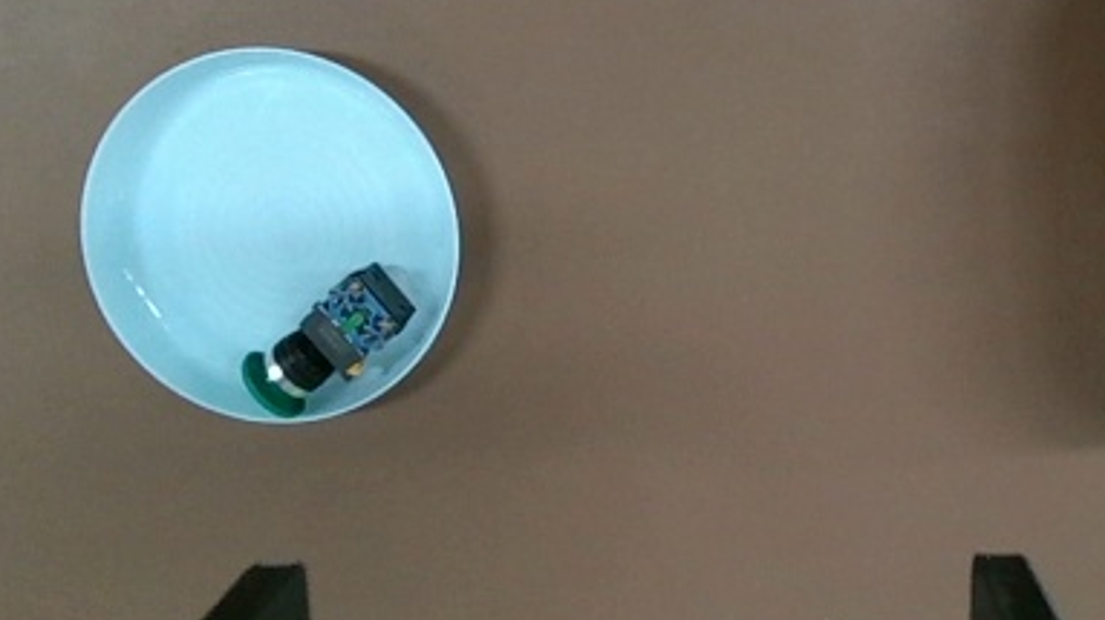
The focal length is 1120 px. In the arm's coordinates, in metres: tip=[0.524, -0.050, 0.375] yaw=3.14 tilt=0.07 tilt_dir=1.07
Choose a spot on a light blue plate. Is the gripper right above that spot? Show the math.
Light blue plate: pixel (258, 174)
Spot straight below the gripper: (725, 165)
Offset right in the picture ≈ -0.231 m
Offset up in the picture ≈ 0.000 m
Picture right, in the arm's axes = (cos(yaw), sin(yaw)) = (cos(3.14), sin(3.14)) = (-1.000, 0.002)
Picture up, in the arm's axes = (-sin(yaw), cos(yaw)) = (-0.002, -1.000)
Move = offset right × picture right + offset up × picture up = -0.231 × (-1.000, 0.002) + 0.000 × (-0.002, -1.000) = (0.231, 0.000) m
Target = tip + move = (0.524, -0.050) + (0.231, 0.000) = (0.755, -0.050) m
Length of the move = √(0.231² + 0.000²) = 0.231 m
Lined up (within 0.02 m)? 0.231 ≥ 0.02, so no
